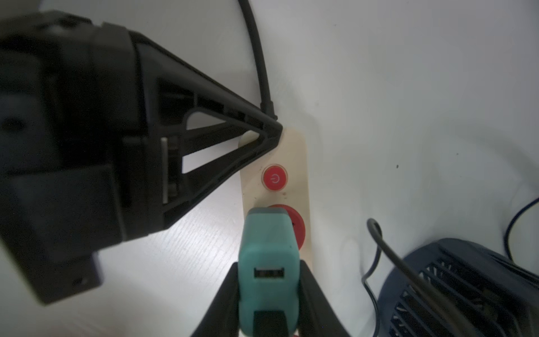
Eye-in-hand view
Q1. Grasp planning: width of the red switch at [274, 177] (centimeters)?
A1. 1.6 cm

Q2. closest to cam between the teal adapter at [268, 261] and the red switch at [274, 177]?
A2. the teal adapter

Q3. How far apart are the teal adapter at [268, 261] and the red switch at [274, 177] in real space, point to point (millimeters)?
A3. 57 mm

